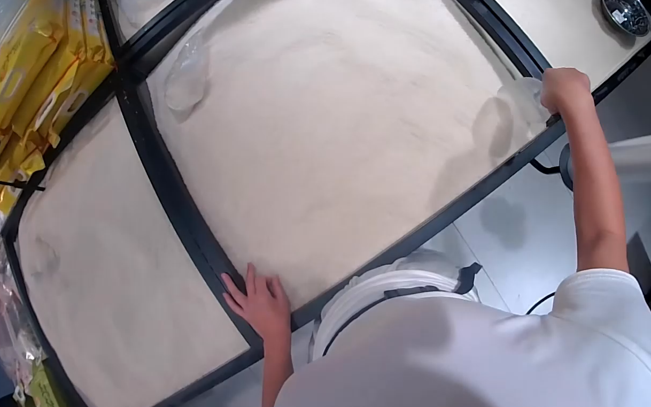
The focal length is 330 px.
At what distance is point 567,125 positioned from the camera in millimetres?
337

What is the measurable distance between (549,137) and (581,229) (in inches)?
12.43

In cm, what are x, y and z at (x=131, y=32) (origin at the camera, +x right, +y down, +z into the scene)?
(-63.5, -53.7, 81.1)

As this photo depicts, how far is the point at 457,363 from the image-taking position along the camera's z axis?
19.5 centimetres

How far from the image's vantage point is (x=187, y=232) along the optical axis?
657 mm

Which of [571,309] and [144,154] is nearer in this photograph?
[571,309]

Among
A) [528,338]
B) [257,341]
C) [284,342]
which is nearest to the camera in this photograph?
[528,338]

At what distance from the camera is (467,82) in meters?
0.66

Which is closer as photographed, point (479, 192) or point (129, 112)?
point (479, 192)

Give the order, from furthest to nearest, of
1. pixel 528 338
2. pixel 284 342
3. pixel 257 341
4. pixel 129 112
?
1. pixel 129 112
2. pixel 257 341
3. pixel 284 342
4. pixel 528 338

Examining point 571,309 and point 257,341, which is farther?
point 257,341

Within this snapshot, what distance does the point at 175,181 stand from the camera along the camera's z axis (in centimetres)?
67.8

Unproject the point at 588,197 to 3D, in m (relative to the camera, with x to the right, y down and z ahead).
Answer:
(0.322, -0.009, 0.311)

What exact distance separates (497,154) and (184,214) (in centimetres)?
69.7

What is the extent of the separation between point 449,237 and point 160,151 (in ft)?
3.96

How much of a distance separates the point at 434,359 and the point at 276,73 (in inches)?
26.30

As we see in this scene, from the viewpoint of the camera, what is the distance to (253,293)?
60.7 centimetres

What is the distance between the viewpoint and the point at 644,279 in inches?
55.89

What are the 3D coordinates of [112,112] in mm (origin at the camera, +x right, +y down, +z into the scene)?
(-626, -259, 785)

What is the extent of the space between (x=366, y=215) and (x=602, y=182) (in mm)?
452

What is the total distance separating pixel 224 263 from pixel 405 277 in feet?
1.21

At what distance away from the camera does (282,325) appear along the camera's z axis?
0.58 metres

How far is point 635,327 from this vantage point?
13.3 centimetres
